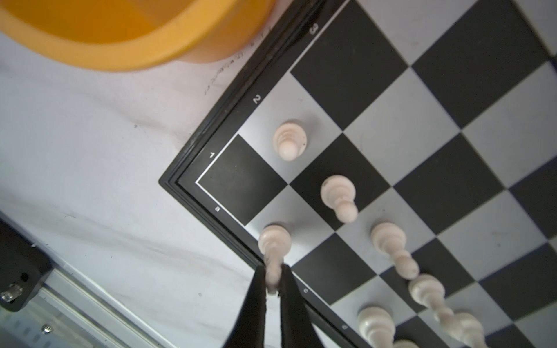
(1) Quick one: depth of the surface at <43, 119> (inches)? Reply in plain English.
Solution: Maybe 5.1 in.
(2) which one is more distant the white chessman at <275, 241> or the surface at <210, 333>
Reply in plain English.
Solution: The more distant is the surface at <210, 333>.
(3) Check if the surface at <235, 207> is closer to camera than the surface at <317, 64>.
Solution: no
(4) What is the Euclidean distance between the white chessman at <275, 241> and the board at <446, 99> (inches)? Reply in plain English.
Solution: About 3.9 in apart.
(5) I want to know how far the board at <446, 99> is from the camera. In inches, please. Reply in plain English.
Solution: About 3.3 in from the camera.
